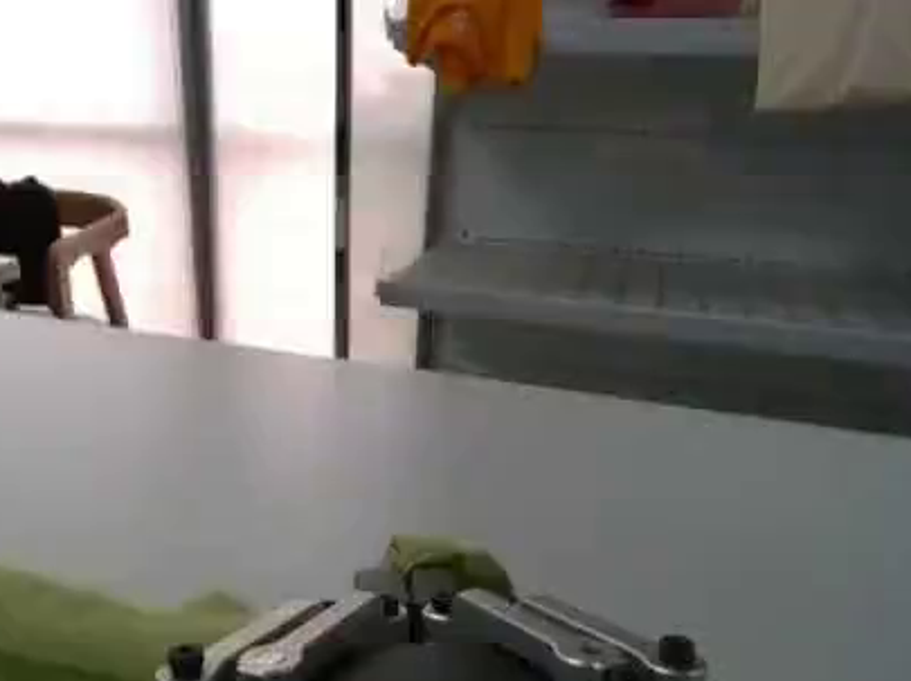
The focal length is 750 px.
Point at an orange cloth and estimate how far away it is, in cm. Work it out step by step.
Pixel: (473, 34)
Edge pixels: (408, 43), (538, 43)
Size in the image = 538 - 408 = 130 px
Real size ~ 17.7 cm
Depth = focal length * real size / size in the image = 750 * 17.7 / 130 = 102.1 cm
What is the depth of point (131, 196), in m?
2.00
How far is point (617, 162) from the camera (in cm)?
132.3
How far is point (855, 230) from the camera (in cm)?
123.7
